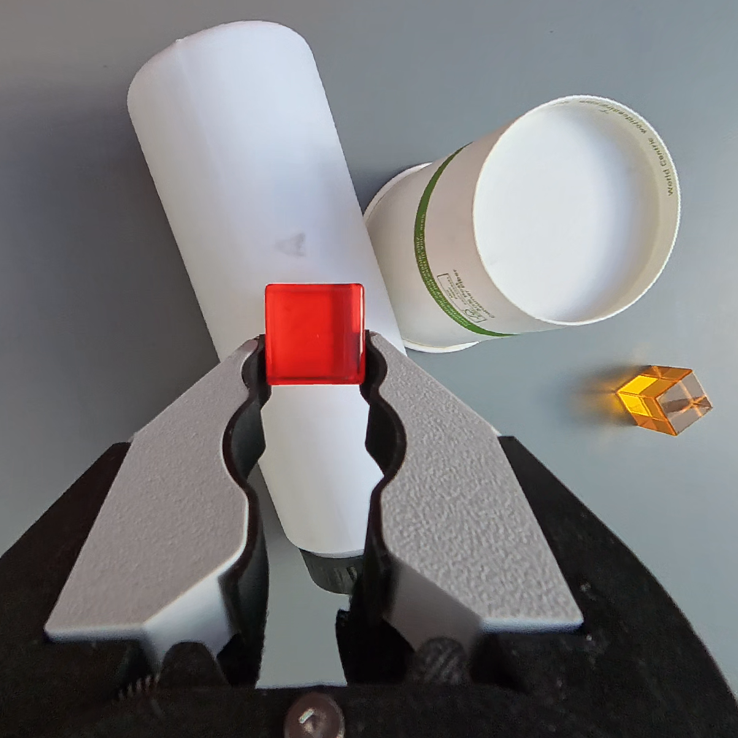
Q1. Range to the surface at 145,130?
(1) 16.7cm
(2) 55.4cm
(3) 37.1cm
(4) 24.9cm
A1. 1

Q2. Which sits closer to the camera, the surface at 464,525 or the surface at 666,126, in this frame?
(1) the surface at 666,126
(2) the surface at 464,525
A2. 2

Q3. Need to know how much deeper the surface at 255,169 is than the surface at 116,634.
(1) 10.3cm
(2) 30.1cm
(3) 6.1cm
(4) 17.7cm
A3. 1

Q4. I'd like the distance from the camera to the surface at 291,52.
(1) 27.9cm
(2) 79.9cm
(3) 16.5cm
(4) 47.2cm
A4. 3

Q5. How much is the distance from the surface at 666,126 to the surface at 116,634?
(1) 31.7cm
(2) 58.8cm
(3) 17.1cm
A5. 1

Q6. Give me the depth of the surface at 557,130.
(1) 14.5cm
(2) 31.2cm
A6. 1

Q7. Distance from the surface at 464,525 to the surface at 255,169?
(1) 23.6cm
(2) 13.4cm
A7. 2

